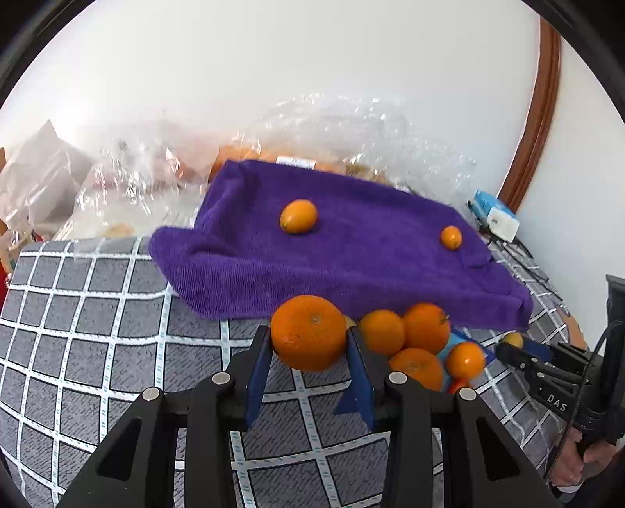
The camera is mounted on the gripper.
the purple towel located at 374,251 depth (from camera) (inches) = 9.6
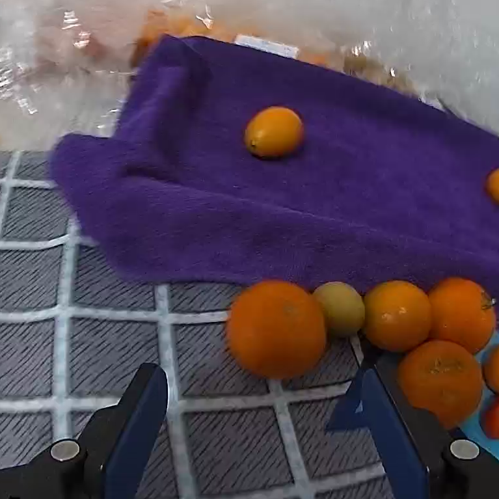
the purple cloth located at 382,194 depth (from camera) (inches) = 10.3
